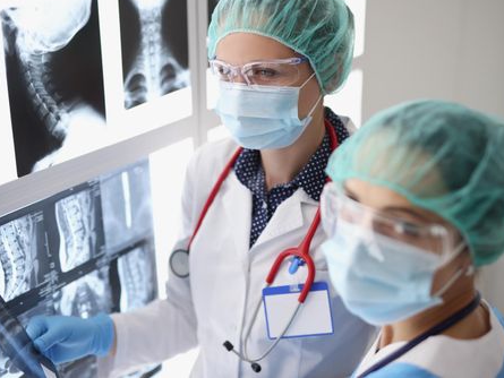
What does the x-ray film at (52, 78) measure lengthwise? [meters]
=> around 0.270 m
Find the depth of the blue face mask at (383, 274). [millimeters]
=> Looks like 1375 mm.
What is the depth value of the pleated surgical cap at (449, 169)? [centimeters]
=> I'd say 132.7 cm.
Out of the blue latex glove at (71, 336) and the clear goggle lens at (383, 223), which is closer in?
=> I'd say the clear goggle lens.
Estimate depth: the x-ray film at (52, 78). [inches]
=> Depth: 68.8 in.
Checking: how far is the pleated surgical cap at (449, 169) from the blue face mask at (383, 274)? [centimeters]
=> About 16.1 cm, straight-line.
